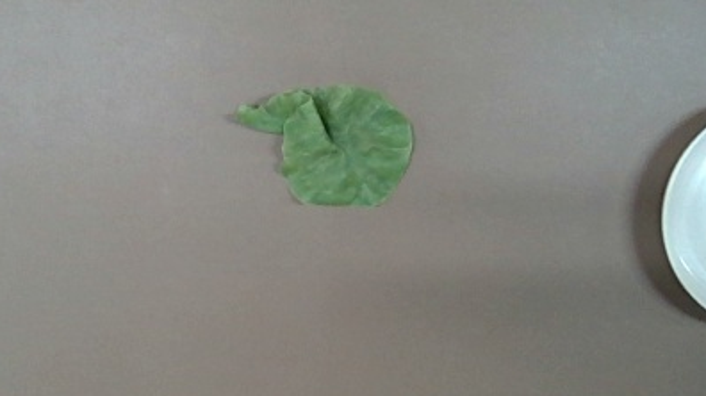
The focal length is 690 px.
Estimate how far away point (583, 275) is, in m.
0.60
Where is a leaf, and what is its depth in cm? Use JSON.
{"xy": [348, 141], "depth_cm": 59.4}
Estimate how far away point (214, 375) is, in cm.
62.3
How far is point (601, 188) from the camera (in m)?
0.59
